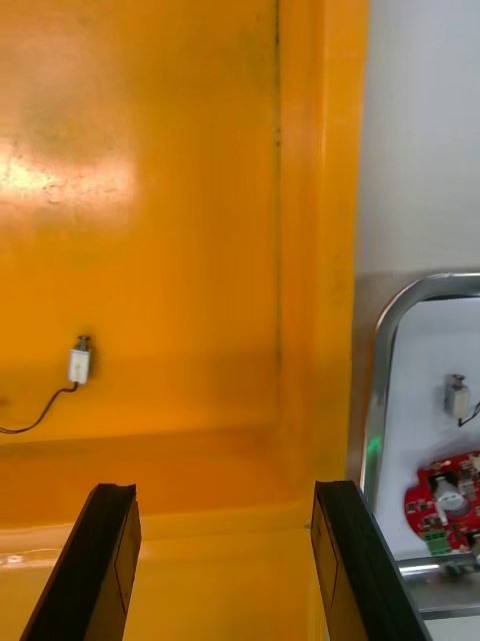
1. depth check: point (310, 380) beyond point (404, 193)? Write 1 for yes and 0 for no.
0
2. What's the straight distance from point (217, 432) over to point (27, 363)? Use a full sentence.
The direct distance between point (217, 432) and point (27, 363) works out to 126 millimetres.
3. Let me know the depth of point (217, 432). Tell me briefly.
The z-distance from the camera to point (217, 432) is 257 millimetres.
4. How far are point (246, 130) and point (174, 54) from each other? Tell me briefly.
The straight-line distance between point (246, 130) and point (174, 54) is 51 millimetres.
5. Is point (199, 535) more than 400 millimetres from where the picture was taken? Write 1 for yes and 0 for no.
0
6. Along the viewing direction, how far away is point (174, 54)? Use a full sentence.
From the viewpoint of this photo, point (174, 54) is 194 millimetres away.
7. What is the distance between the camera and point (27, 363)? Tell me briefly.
The range from the camera to point (27, 363) is 236 millimetres.
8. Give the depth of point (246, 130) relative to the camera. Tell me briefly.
The distance between the lens and point (246, 130) is 207 millimetres.
